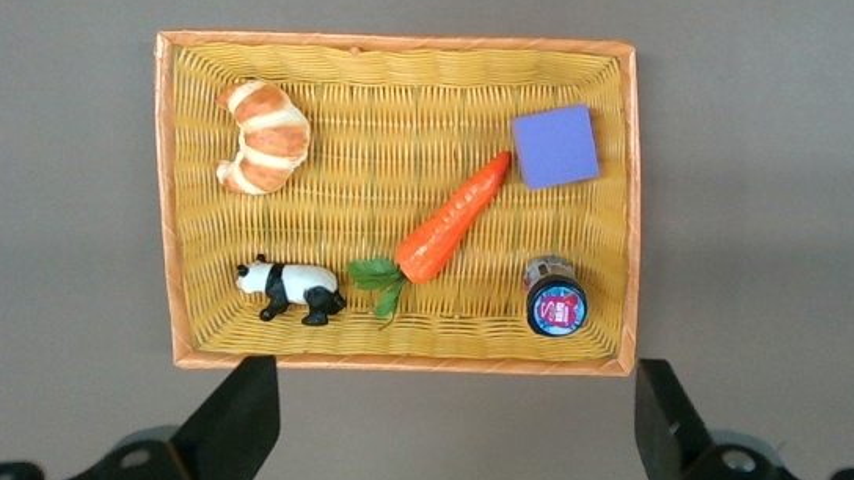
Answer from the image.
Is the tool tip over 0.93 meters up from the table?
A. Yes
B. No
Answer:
B
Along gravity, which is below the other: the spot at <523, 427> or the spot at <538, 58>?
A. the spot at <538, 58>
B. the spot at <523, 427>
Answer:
B
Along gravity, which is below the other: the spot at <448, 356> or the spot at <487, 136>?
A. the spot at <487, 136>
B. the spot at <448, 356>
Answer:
A
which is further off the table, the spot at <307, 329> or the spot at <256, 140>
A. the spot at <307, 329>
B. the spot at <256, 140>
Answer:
B
